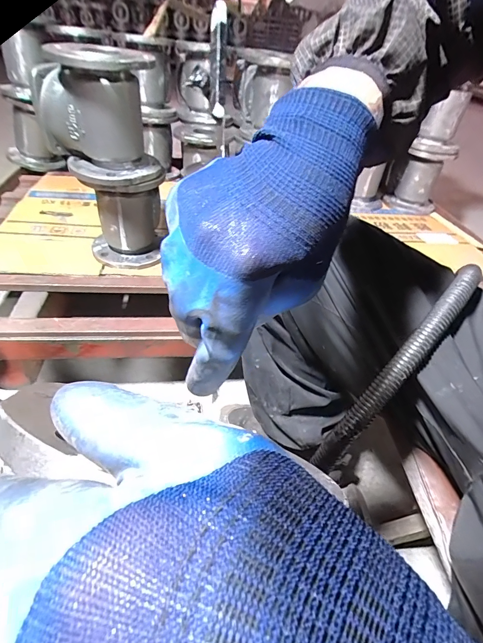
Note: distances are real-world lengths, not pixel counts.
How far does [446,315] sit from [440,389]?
0.07m

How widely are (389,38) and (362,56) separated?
0.057ft

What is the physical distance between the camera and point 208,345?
18.3 cm

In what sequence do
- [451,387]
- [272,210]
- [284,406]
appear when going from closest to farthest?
[272,210] < [451,387] < [284,406]

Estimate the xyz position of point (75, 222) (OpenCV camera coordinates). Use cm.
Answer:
(-44.6, -26.6, 94.0)

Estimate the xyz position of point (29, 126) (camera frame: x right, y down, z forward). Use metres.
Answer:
(-0.646, -0.595, 1.070)

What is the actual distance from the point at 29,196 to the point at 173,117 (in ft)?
1.79

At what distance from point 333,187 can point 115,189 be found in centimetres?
62.4

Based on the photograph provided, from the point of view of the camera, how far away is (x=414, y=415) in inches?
14.19

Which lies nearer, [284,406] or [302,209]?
[302,209]

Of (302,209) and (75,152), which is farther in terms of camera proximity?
(75,152)

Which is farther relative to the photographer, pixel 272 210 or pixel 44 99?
pixel 44 99

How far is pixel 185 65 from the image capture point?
3.618ft

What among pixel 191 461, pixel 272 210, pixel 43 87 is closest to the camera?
pixel 191 461

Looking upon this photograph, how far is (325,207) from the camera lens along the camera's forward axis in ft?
0.55

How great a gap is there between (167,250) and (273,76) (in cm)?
99.7

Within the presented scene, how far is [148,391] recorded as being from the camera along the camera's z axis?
0.72 meters

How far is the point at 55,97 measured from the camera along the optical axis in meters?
0.62

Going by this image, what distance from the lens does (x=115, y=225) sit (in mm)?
768

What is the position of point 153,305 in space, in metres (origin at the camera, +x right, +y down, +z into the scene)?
(-0.223, -0.041, 0.893)

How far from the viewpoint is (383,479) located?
60.9 centimetres

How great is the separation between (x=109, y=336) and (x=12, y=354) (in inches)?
6.19

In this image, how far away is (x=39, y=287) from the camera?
73.5cm
